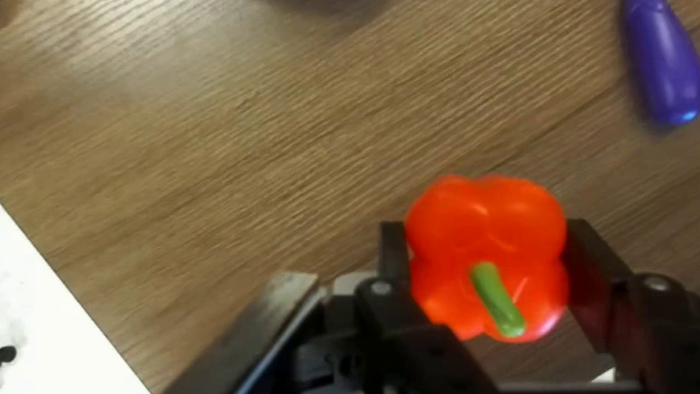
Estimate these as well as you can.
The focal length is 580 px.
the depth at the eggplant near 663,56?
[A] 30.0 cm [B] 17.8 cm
A
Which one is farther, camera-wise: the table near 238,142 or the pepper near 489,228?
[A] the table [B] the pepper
A
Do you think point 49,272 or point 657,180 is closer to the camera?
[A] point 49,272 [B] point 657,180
B
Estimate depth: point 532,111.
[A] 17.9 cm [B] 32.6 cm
B
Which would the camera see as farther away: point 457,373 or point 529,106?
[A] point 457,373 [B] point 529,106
B
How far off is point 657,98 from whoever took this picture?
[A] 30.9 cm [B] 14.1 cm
A
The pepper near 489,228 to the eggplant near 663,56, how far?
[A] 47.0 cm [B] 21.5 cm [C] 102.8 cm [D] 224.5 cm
B
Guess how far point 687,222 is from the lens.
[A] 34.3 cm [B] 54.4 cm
A
